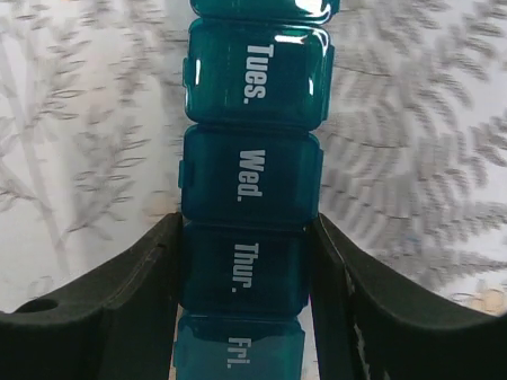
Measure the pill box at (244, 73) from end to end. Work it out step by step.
Physical size ≈ 4.0 cm
Edge pixels: (185, 69), (330, 80)
Apparent size = sqrt((330 - 185)^2 + (80 - 69)^2) = 145 px
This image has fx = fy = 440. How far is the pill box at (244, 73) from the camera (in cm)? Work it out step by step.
Distance = focal length * physical size / apparent size = 440 * 4.0 / 145 = 12.1 cm
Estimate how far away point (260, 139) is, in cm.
12.4
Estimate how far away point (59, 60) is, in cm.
14.2
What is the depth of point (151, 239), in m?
0.12
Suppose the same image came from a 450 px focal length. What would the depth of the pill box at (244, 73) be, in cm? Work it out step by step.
Distance = focal length * physical size / apparent size = 450 * 4.0 / 145 = 12.4 cm
